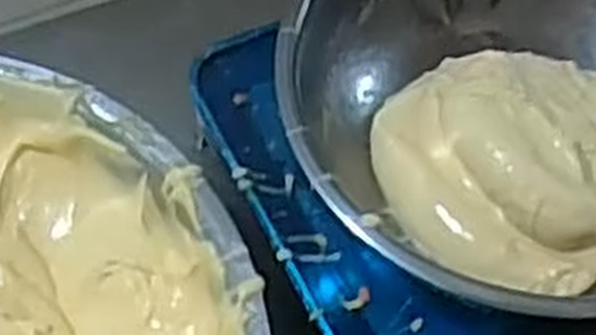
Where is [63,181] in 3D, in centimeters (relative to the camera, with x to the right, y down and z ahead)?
(-12.6, 0.8, 60.0)

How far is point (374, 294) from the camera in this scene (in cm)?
55.2

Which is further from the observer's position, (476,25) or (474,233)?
(476,25)

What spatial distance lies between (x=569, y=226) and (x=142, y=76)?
0.361 m

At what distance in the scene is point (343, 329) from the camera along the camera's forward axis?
1.774ft

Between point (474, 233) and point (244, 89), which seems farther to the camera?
point (244, 89)

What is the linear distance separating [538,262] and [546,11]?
6.58 inches

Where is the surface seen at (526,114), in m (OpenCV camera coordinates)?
(0.116, -0.027, 0.552)

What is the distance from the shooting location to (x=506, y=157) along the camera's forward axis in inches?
21.32

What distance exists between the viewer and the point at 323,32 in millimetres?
559

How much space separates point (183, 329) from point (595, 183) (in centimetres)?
21.8

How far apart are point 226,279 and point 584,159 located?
186 millimetres

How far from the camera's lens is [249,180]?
1.865 feet

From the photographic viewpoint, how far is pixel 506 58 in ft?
1.946

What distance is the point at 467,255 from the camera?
54.6 centimetres

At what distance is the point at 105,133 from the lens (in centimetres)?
56.9

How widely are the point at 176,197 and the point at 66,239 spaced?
0.085 m

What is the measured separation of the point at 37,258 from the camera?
0.597m

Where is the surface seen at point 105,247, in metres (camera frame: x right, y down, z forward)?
(-0.101, 0.042, 0.591)

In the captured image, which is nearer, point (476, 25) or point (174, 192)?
point (174, 192)

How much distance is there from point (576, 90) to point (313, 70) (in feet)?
0.477
